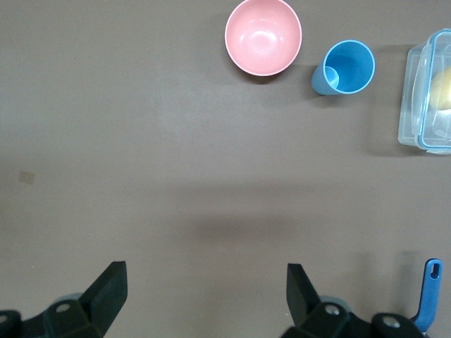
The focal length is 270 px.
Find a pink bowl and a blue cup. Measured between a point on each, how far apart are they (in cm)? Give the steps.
Pink bowl: pixel (263, 31), depth: about 50.8 cm
Blue cup: pixel (345, 72), depth: about 50.2 cm
Gap across the image: about 17.0 cm
Depth gap = 50.8 - 50.2 = 0.6 cm
Straight-line distance = sqrt(gap across the image^2 + depth gap^2) = sqrt(17.0^2 + 0.6^2) = 17.0 cm
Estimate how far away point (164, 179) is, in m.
0.554
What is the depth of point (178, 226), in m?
0.566
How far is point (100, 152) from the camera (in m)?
0.547
